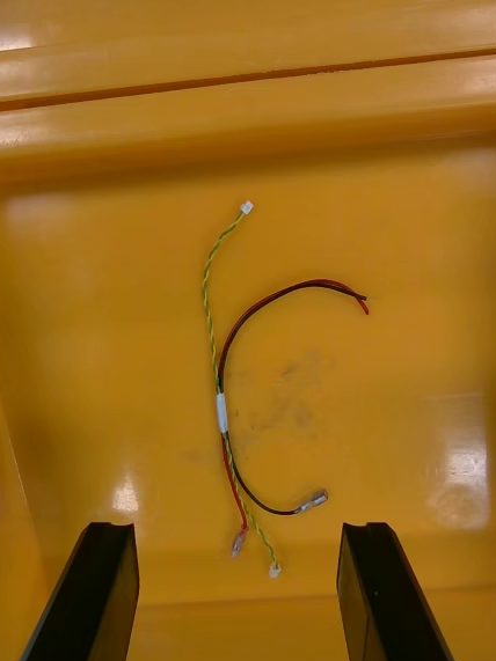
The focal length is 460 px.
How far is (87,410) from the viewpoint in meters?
0.252

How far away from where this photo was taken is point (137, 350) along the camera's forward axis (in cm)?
24.1

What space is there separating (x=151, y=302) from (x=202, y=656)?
0.204 m

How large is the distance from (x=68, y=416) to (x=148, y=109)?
0.571 feet

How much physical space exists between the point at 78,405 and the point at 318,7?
0.748 feet

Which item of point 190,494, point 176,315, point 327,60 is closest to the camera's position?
point 327,60

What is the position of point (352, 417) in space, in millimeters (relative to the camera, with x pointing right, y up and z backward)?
(57, -47, -252)

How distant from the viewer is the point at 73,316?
0.236 m

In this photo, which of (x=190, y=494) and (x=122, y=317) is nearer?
(x=122, y=317)

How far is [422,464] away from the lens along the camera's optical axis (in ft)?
0.854

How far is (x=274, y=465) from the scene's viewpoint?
262 mm

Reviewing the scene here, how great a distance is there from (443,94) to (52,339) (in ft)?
0.683

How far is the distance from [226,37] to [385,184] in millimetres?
105

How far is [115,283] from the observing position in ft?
0.756

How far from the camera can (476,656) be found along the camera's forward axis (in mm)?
256

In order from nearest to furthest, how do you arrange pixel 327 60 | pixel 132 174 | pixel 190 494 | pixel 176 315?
pixel 327 60, pixel 132 174, pixel 176 315, pixel 190 494

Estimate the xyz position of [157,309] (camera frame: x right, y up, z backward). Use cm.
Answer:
(-4.7, 1.1, -23.4)

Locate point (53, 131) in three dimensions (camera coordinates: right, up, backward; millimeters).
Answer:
(-66, 67, -150)

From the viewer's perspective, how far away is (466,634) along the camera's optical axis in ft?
0.871

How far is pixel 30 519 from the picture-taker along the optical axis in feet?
0.899

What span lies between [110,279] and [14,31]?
118 mm

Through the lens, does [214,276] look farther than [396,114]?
Yes

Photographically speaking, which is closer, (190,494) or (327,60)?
(327,60)
